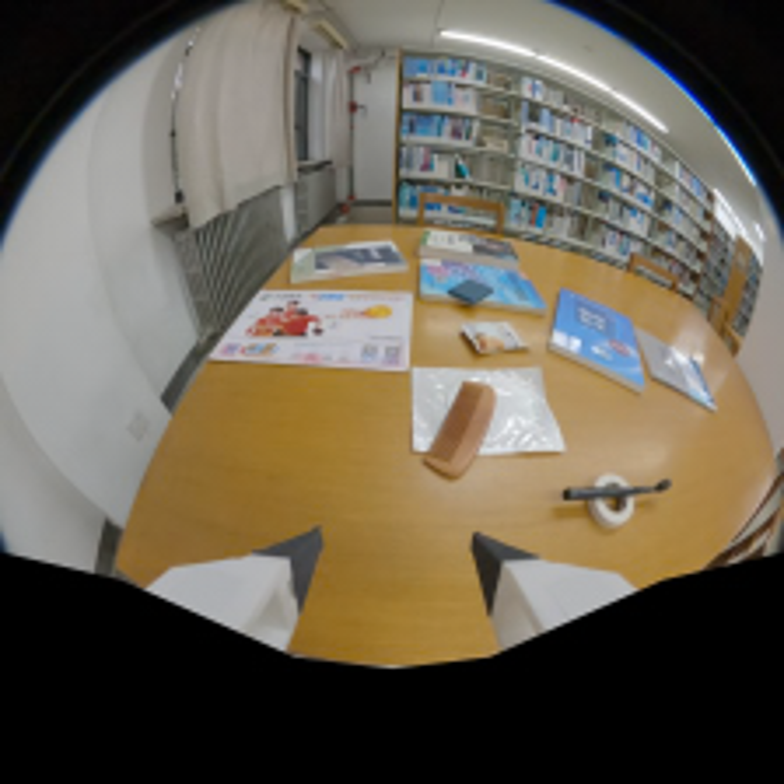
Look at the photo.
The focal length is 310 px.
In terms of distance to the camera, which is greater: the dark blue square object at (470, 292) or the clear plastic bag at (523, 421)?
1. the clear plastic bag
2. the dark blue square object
2
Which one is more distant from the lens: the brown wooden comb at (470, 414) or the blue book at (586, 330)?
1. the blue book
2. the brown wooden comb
1
